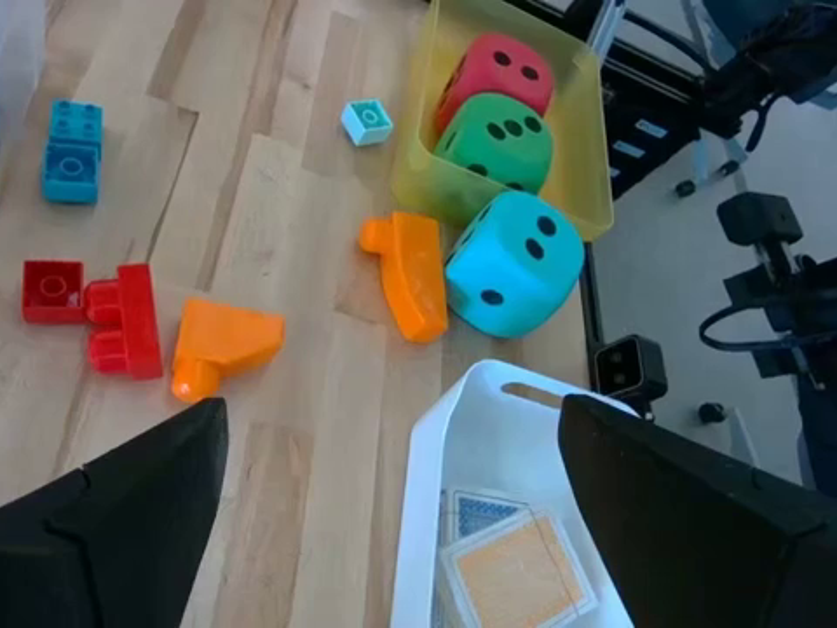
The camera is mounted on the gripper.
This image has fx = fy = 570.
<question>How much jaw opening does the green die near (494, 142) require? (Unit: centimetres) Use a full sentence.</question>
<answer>The breadth of the green die near (494, 142) is about 8.2 cm.</answer>
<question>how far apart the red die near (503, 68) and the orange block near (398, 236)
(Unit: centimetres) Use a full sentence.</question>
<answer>The actual distance between the red die near (503, 68) and the orange block near (398, 236) is close to 18.7 cm.</answer>
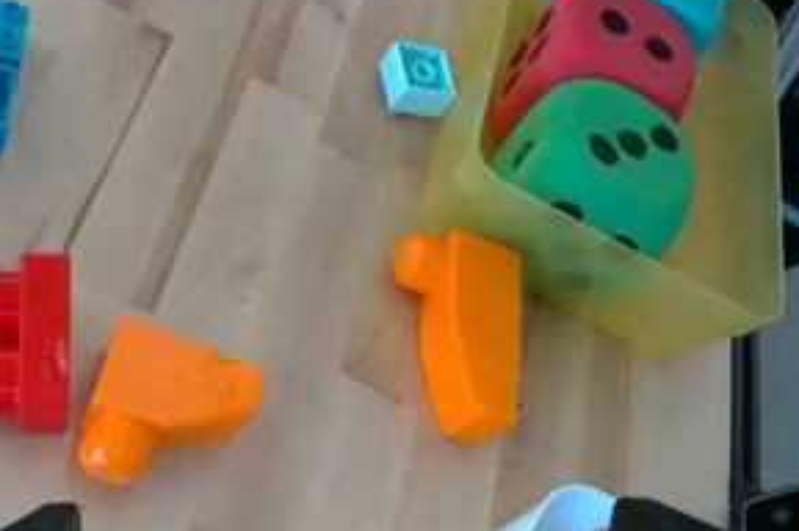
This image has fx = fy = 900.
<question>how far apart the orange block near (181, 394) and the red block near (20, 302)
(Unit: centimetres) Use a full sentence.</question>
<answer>The actual distance between the orange block near (181, 394) and the red block near (20, 302) is close to 6.9 cm.</answer>
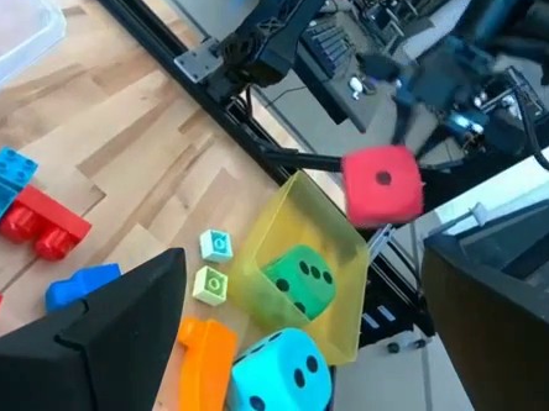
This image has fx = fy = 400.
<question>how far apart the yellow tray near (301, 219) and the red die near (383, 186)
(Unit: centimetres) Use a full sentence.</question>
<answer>The actual distance between the yellow tray near (301, 219) and the red die near (383, 186) is close to 26.3 cm.</answer>
